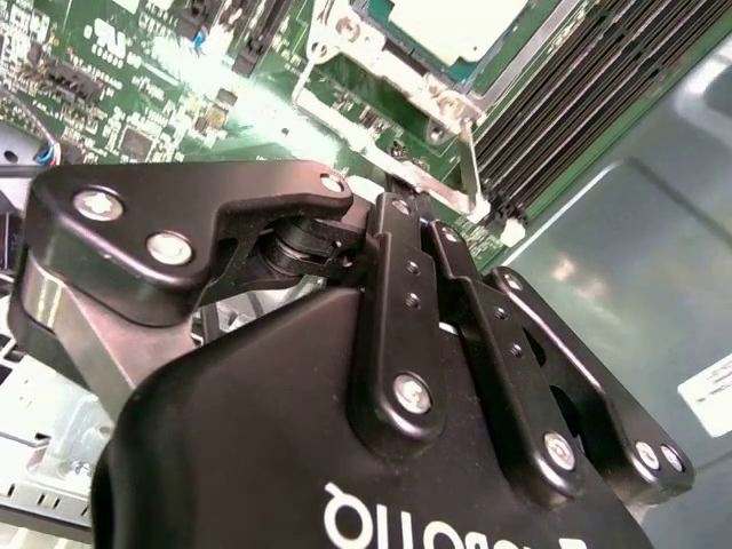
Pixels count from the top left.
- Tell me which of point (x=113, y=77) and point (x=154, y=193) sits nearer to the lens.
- Point (x=154, y=193), by the look of it.
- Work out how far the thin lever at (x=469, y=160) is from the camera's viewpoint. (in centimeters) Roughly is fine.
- 18 cm, roughly.
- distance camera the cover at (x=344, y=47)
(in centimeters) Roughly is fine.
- It's roughly 16 cm from the lens.
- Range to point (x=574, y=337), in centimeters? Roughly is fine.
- Looks like 12 cm.
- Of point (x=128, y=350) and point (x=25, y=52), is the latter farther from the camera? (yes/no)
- yes
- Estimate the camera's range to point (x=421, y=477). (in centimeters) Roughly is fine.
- I'd say 7 cm.
